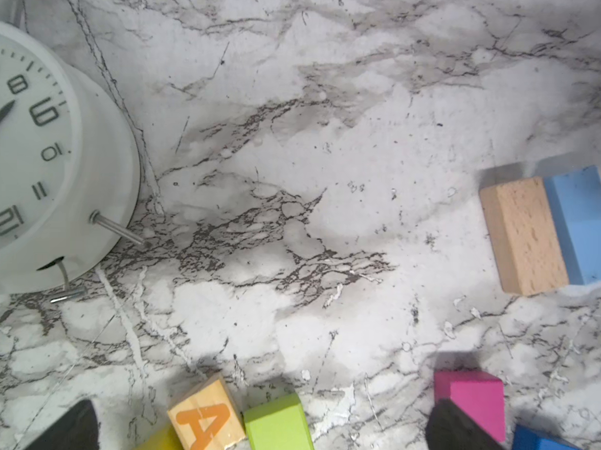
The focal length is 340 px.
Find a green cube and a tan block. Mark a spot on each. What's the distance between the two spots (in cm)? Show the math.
Green cube: at (278, 432), depth ≈ 17.1 cm
Tan block: at (513, 203), depth ≈ 19.1 cm
Difference in the image plane ≈ 17.0 cm
Depth difference = 19.1 − 17.1 = 2.0 cm
Total distance = √(difference in the image plane² + depth difference²) = √(17.0² + 2.0²) = 17.1 cm
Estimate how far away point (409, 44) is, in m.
0.212
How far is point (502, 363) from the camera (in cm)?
19.8
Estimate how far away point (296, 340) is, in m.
0.191
